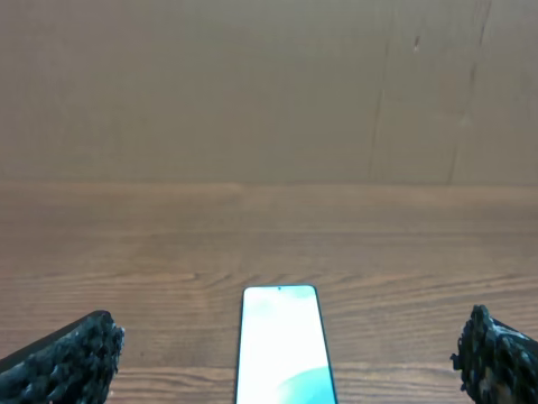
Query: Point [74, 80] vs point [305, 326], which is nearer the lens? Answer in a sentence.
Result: Out of point [74, 80] and point [305, 326], closest to the camera is point [305, 326].
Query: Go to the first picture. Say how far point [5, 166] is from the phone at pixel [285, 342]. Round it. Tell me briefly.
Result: Point [5, 166] and the phone at pixel [285, 342] are 59 cm apart.
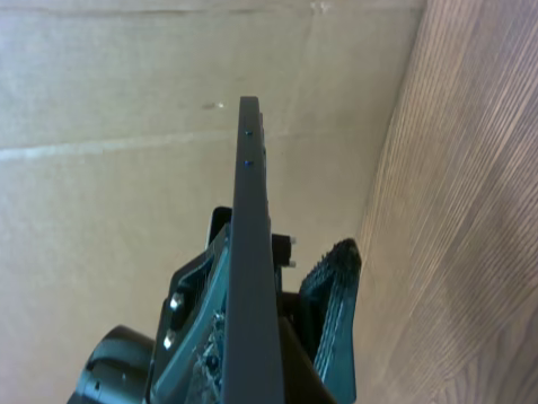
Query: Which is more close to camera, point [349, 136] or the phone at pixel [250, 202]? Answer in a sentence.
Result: Between point [349, 136] and the phone at pixel [250, 202], the one more in the foreground is the phone at pixel [250, 202].
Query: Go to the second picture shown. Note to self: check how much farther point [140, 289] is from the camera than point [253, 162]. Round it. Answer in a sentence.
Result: Point [140, 289] sits deeper in the scene than point [253, 162], by 46 cm.
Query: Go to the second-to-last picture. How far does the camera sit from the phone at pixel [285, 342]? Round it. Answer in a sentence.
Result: The phone at pixel [285, 342] lies at roughly 31 cm from the camera.
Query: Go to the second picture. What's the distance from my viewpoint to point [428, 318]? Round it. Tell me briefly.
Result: Looking through the camera, point [428, 318] is about 47 cm away.
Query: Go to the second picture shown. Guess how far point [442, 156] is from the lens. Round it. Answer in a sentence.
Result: Seen from the camera, point [442, 156] lies at a depth of 40 cm.
